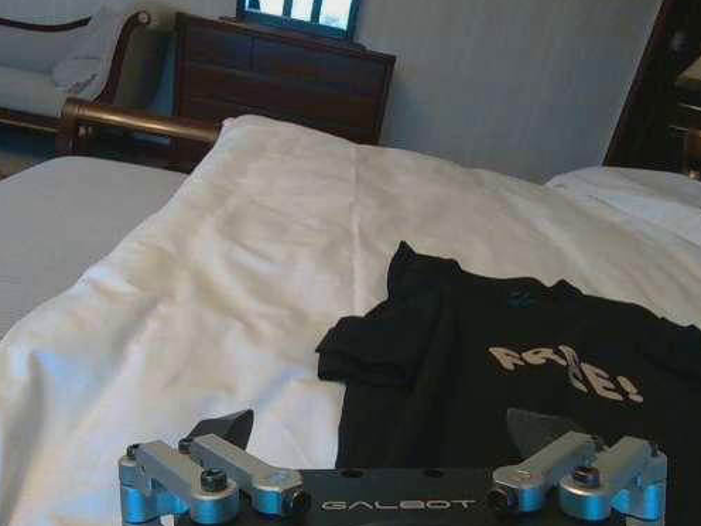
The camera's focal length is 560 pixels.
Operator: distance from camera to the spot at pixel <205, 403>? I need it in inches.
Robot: 16 in.
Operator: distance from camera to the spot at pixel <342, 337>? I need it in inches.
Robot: 19 in.
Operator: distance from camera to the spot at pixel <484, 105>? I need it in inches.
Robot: 142 in.
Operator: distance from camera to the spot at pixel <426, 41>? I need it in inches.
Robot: 137 in.
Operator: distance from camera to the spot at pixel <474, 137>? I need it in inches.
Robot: 145 in.
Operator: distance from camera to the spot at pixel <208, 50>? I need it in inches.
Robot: 117 in.
